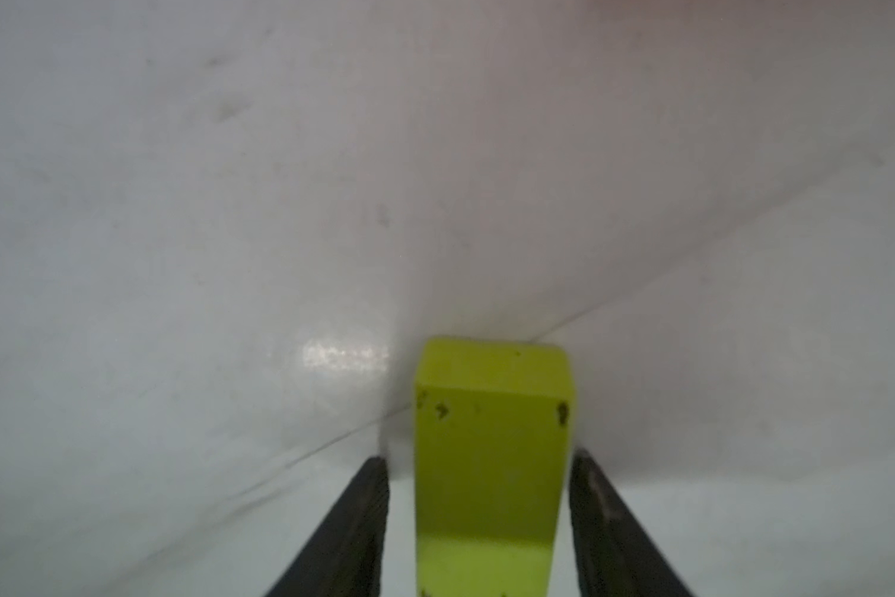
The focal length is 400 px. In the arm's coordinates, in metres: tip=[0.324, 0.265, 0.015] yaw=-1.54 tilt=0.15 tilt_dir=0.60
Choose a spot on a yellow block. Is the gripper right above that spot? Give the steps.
Yellow block: at (495, 393)
Going straight down, the gripper lands at: (471, 480)
Error right in the image ≈ 0.006 m
Error up in the image ≈ 0.031 m
Image right, in the arm's axes = (cos(yaw), sin(yaw)) = (cos(-1.54), sin(-1.54)) = (0.031, -1.000)
Image up, in the arm's axes = (-sin(yaw), cos(yaw)) = (1.000, 0.031)
Move = error right × image right + error up × image up = 0.006 × (0.031, -1.000) + 0.031 × (1.000, 0.031) = (0.031, -0.005) m
Target = tip + move = (0.324, 0.265) + (0.031, -0.005) = (0.355, 0.260) m
Length of the move = √(0.031² + (-0.005)²) = 0.031 m
Lined up (within 0.02 m)? 0.031 ≥ 0.02, so no
